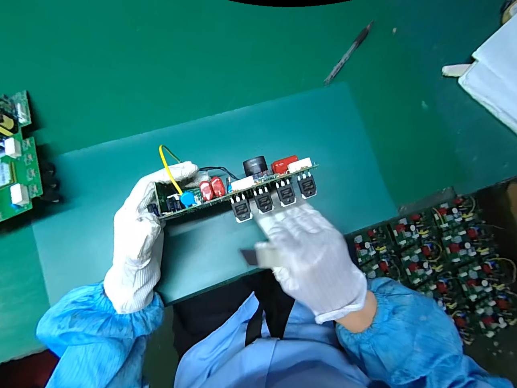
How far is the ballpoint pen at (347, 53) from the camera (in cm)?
35.8
